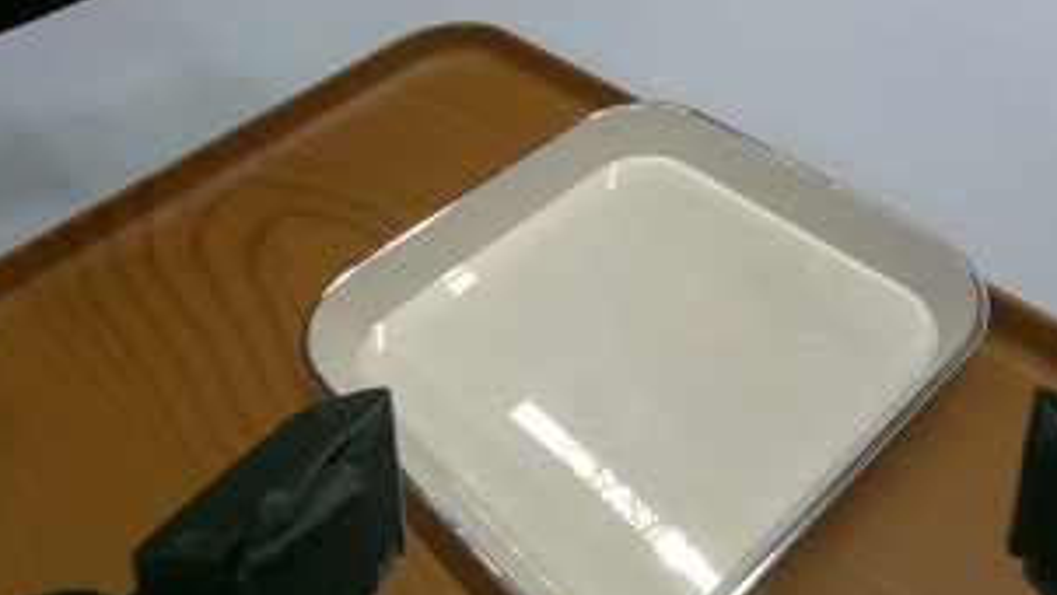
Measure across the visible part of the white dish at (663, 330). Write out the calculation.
Actual size: about 15.1 cm
Edges: (452, 526), (805, 172)
Size in the image = sqrt((805 - 452)^2 + (526 - 172)^2) = 500 px
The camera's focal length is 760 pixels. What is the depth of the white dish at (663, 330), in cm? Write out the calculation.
Distance = focal length * actual size / size in the image = 760 * 15.1 / 500 = 23.0 cm
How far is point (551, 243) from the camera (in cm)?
25.4
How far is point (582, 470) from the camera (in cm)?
20.3
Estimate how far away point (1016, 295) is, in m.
0.226
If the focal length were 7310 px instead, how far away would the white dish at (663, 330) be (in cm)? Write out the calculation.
Distance = focal length * actual size / size in the image = 7310 * 15.1 / 500 = 220.8 cm
